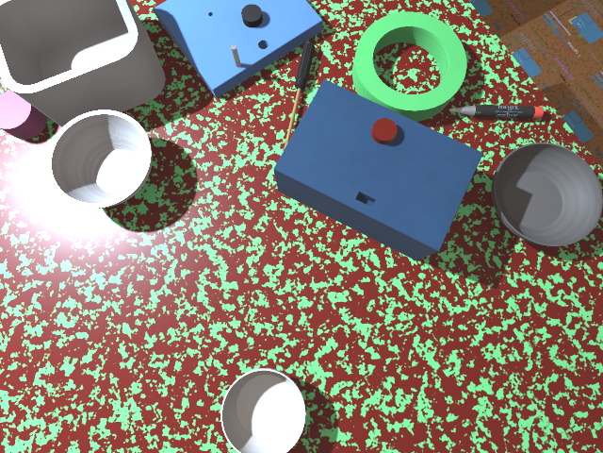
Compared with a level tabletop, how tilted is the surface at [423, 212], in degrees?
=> ~0 degrees
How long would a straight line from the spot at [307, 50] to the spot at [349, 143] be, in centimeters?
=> ~14 centimeters
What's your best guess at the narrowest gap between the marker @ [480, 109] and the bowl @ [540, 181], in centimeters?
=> ~4 centimeters
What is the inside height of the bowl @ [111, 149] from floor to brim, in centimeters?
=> ~4 centimeters
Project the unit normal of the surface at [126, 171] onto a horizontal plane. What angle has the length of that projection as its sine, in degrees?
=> ~0 degrees
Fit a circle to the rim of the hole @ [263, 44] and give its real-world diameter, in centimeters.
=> ~1 centimeter
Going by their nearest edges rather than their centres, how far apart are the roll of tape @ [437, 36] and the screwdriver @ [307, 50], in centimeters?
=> ~4 centimeters
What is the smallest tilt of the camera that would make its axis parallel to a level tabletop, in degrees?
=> ~78 degrees
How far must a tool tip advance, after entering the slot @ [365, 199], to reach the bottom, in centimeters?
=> ~1 centimeter
